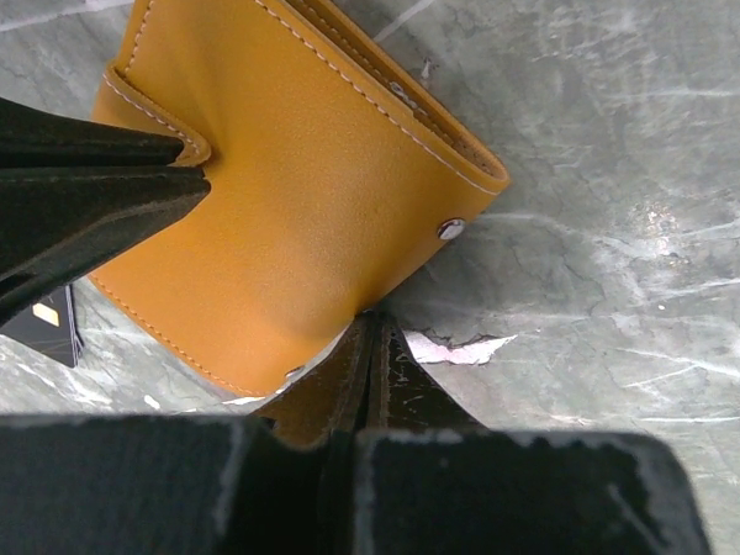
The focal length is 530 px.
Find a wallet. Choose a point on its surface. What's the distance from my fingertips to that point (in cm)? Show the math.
Where the fingertips would meet: pixel (378, 325), depth ≈ 14.9 cm
Wallet: pixel (353, 178), depth ≈ 11.3 cm
Forward = object depth − fingertip depth = 11.3 − 14.9 = -3.6 cm
Right of the fingertips ≈ -0.4 cm
Down from the fingertips ≈ -3.5 cm
Straight-line distance = √(forward² + right² + down²) = √((-3.6)² + (-0.4)² + (-3.5)²) = 5.0 cm
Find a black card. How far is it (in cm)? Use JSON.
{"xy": [41, 327], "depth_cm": 20.0}
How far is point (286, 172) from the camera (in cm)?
11.7
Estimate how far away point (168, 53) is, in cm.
11.0
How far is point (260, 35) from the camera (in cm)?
10.3
